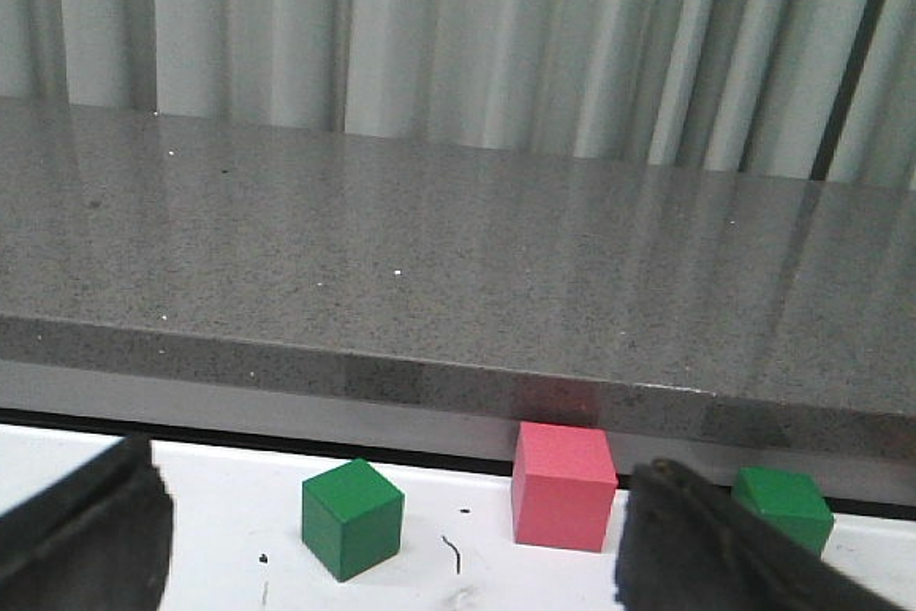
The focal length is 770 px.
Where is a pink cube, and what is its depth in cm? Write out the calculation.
Pixel: (562, 477)
Edges: (557, 547), (570, 427)
Size in the image = √((570 − 557)² + (547 − 427)²) = 121 px
True size ≈ 8.2 cm
Depth = focal length × true size / size in the image = 770 × 8.2 / 121 = 52.2 cm
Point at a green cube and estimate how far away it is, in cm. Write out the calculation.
Pixel: (352, 508)
Edges: (304, 540), (401, 492)
Size in the image = √((401 − 304)² + (540 − 492)²) = 108 px
True size ≈ 7.2 cm
Depth = focal length × true size / size in the image = 770 × 7.2 / 108 = 51.3 cm
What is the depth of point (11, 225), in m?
0.714
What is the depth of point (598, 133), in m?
1.107
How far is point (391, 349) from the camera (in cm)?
56.8
